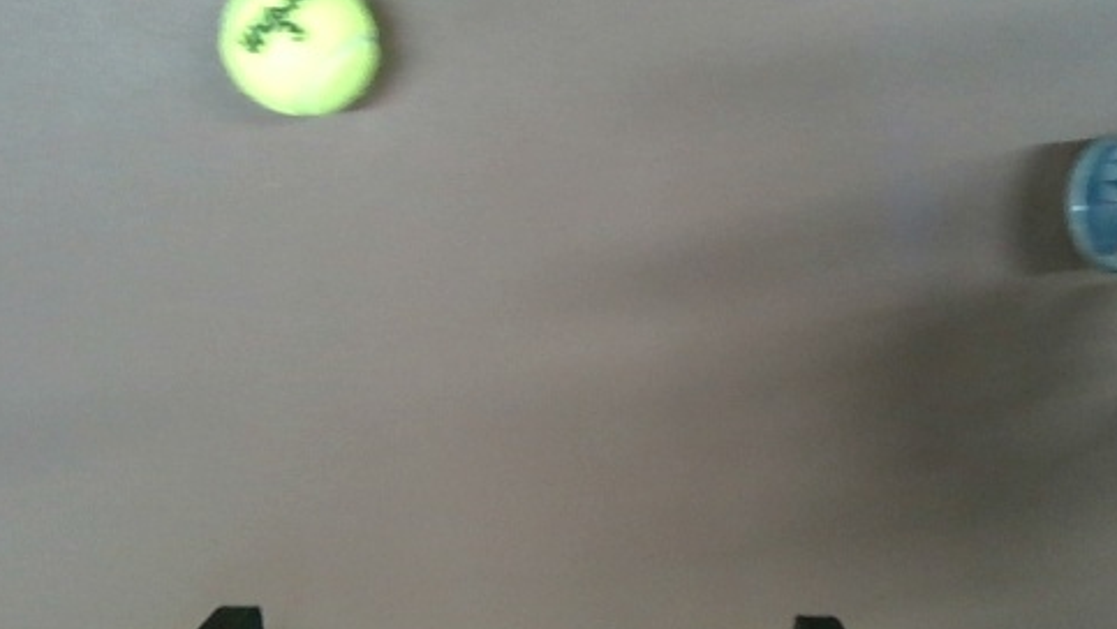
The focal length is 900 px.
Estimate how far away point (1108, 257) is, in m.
0.482
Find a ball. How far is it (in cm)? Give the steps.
Pixel: (297, 33)
Endpoints: (220, 40), (378, 40)
Span in pixels = 378 - 220 = 158 px
Real span: about 7.0 cm
Depth = focal length * real span / span in pixels = 900 * 7.0 / 158 = 39.9 cm
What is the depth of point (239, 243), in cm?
48.6
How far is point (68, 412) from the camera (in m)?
0.510
